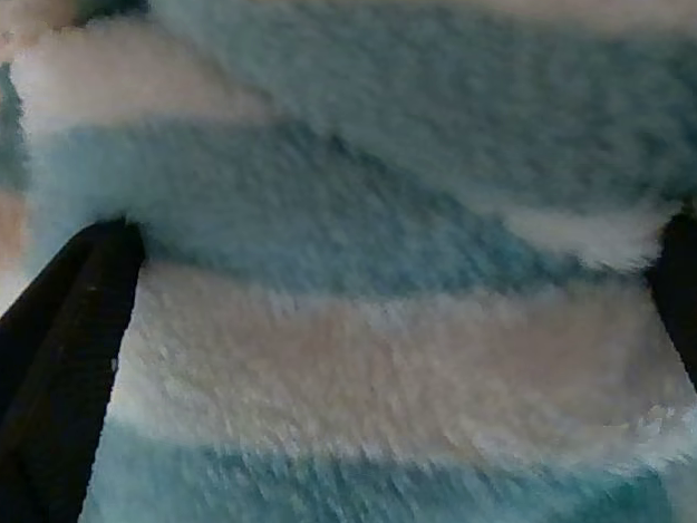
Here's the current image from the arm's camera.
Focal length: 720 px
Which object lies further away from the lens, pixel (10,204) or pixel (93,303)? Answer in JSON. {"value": "pixel (10,204)"}
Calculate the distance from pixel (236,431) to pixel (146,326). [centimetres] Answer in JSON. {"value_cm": 2.4}
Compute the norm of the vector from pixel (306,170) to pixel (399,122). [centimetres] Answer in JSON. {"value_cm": 1.6}
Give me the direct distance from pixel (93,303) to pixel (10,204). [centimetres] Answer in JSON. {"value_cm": 7.7}
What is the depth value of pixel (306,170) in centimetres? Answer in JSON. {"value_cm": 11.1}
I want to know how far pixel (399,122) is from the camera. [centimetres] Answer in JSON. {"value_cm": 10.7}
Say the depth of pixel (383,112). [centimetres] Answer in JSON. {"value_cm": 10.7}
